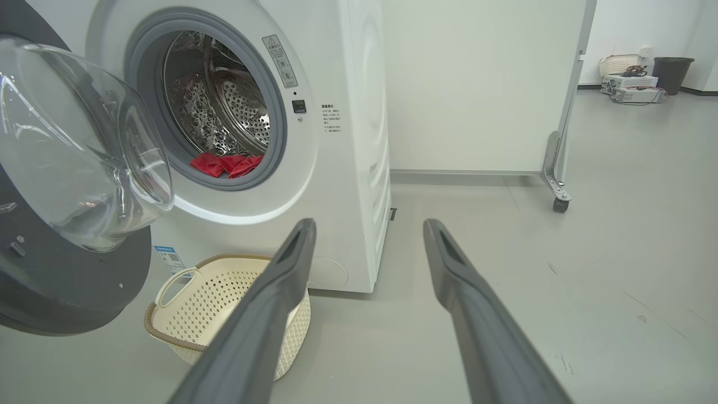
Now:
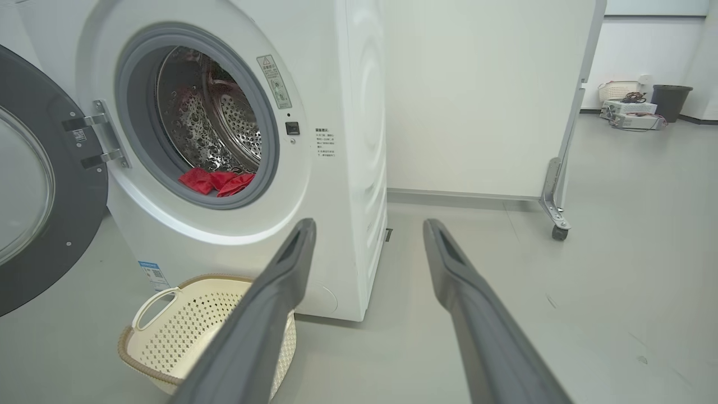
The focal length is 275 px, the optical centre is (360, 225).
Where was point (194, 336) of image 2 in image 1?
[213, 314]
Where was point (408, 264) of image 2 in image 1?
[412, 240]
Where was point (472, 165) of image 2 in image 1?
[473, 143]
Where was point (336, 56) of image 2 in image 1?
[339, 33]
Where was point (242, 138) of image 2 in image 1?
[246, 124]
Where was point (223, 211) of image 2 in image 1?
[234, 192]
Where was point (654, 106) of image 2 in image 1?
[655, 79]
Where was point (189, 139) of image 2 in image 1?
[195, 127]
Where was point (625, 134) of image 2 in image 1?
[626, 108]
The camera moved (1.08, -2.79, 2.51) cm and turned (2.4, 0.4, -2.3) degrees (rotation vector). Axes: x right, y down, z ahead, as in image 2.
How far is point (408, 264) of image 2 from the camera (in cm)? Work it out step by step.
Same point in image 1: (412, 240)
Lens distortion: small
Corrected for the turn = (412, 240) rotated by (-2.4, -0.4, 2.3) degrees = (409, 254)
Parallax in y = 254 − 264 = -10 px
Pixels from centre = 254 − 225 = 29 px
Depth = (focal length × move down − pixels from centre × move ahead) / parallax = (275 × (-2.79) − 29 × 2.51) / (-10) = (-767.25 − 72.79) / (-10) = -840.04 / (-10) = 84.0 cm
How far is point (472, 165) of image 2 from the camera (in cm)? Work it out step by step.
Same point in image 1: (473, 143)
Lens distortion: small
Corrected for the turn = (473, 143) rotated by (-2.4, -0.4, 2.3) degrees = (472, 160)
Parallax in y = 160 − 165 = -5 px, too small to triangulate
Estimated depth ≈ 101.0 cm
